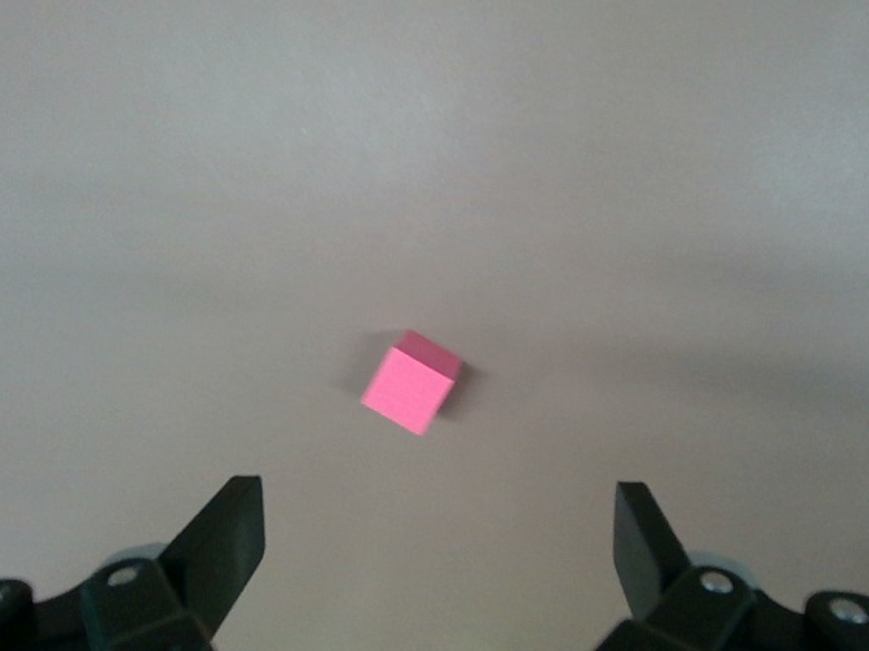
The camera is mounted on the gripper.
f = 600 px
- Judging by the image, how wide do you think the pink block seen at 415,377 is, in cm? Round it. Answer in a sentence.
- The pink block seen at 415,377 has a width of 6 cm.
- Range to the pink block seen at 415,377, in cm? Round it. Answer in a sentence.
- Looking through the camera, the pink block seen at 415,377 is about 51 cm away.
